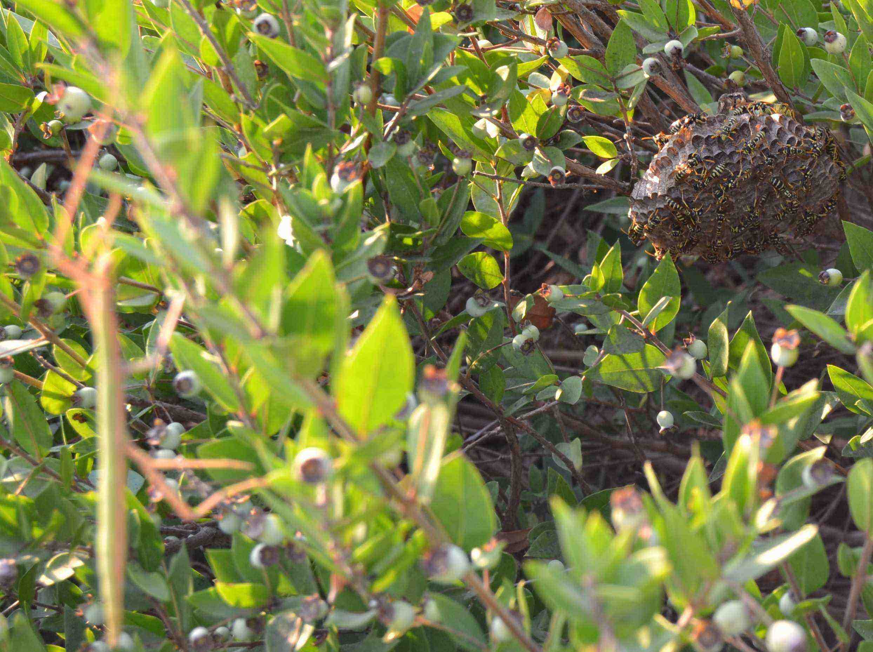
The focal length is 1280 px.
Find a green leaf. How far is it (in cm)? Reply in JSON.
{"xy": [376, 372], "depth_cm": 35.5}
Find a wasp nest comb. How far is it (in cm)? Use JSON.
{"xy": [736, 183], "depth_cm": 57.6}
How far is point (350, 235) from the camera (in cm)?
44.9
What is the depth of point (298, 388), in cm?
34.3
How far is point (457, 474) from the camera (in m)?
0.379
